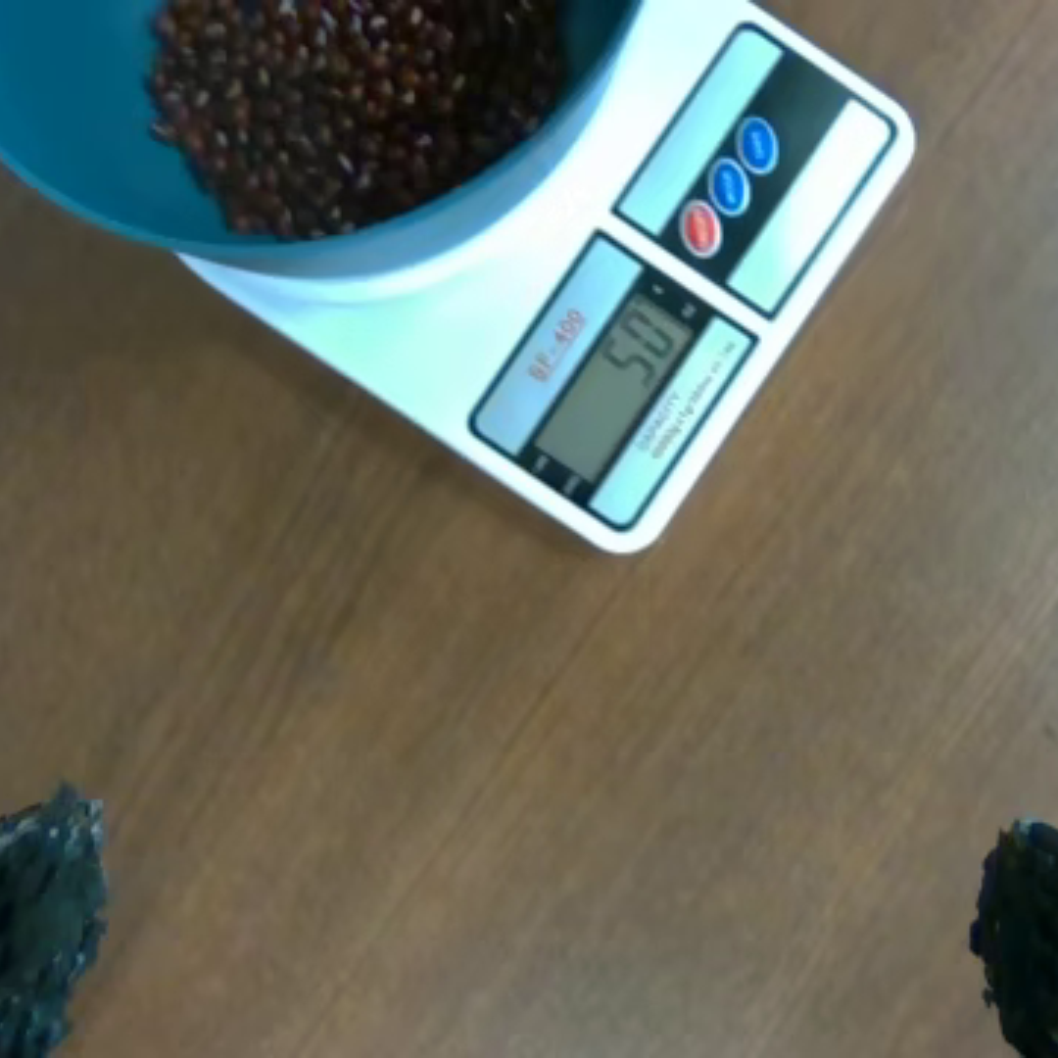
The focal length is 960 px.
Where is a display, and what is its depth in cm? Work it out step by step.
Pixel: (645, 342)
Endpoints: (563, 462), (665, 311)
Span in pixels = √((665 - 563)² + (462 - 311)²) = 182 px
True span ≈ 5.2 cm
Distance = focal length × true span / span in pixels = 960 × 5.2 / 182 = 27.4 cm
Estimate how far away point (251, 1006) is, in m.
0.283
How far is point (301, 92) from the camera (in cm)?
25.5
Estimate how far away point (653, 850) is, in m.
0.277
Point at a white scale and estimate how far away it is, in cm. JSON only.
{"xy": [571, 348], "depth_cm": 27.0}
